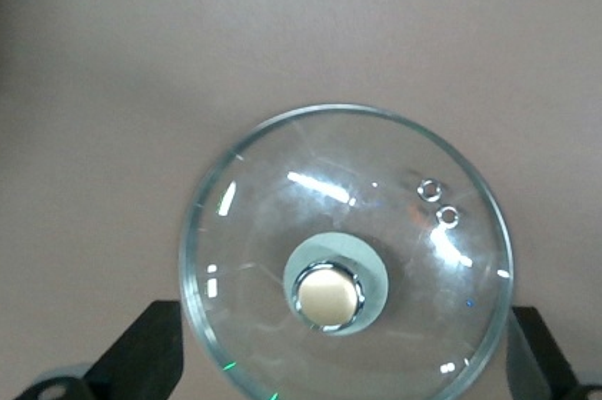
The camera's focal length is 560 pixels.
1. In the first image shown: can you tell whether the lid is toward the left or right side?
Right
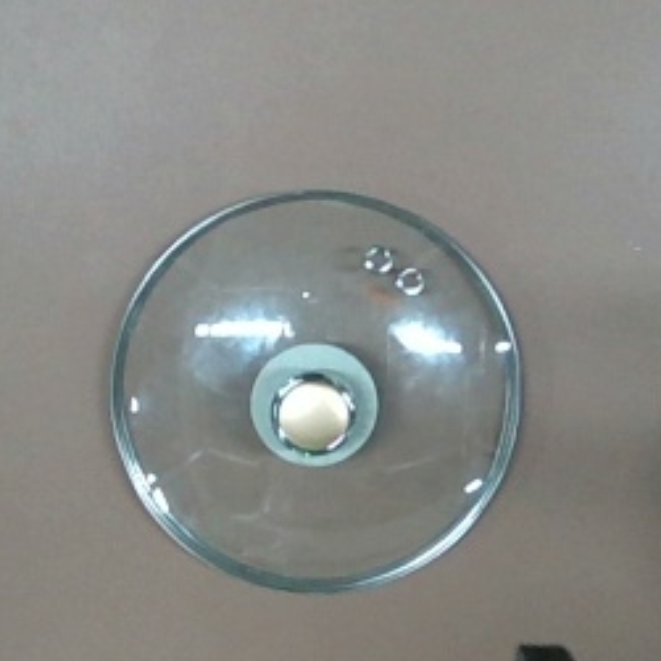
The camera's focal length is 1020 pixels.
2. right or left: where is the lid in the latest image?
Left
